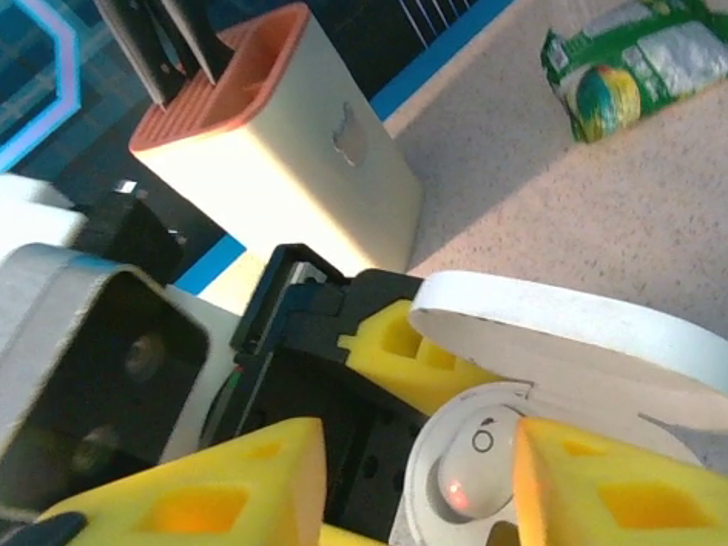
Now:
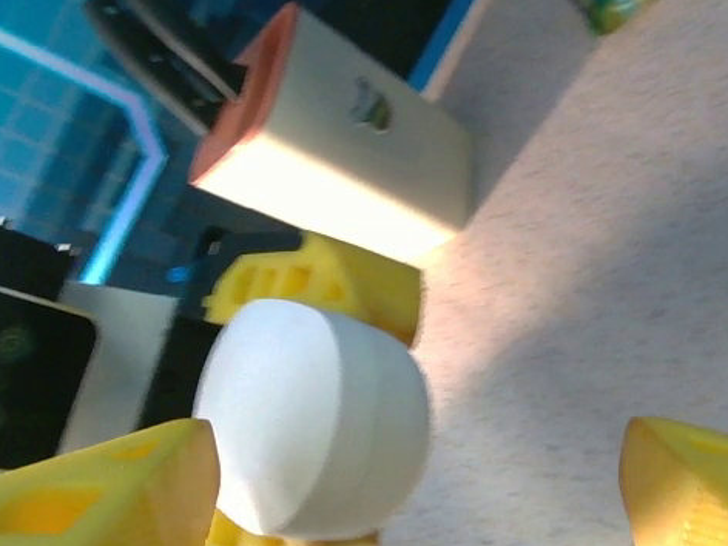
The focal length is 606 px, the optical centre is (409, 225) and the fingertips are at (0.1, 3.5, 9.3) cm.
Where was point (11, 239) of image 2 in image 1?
[140, 216]
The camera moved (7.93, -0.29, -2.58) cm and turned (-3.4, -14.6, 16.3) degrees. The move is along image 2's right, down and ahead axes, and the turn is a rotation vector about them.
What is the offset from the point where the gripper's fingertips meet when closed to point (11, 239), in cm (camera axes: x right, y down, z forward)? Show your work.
Same point in image 1: (140, 216)
Lens distortion: small
With the camera's turn undone = (140, 216) rotated by (3.4, 14.6, -16.3) degrees = (310, 232)
Shift in x = 310 - 11 = 299 px
Pixels from centre = 310 - 409 = -99 px
Depth = (focal length * move right - pixels from centre * move ahead) / shift = (606 * 7.93 - (-99) * (-2.58)) / 299 = (4805.58 - 255.42) / 299 = 4550.16 / 299 = 15.2 cm
Right of the camera: about -10.1 cm
Down from the camera: about 0.4 cm
From the fingertips = (right, down, depth) - fingertips = (-10.1, 0.4, 15.2) - (0.1, 3.5, 9.3) = (-10.2, -3.1, 5.9) cm
Between the fingers? no
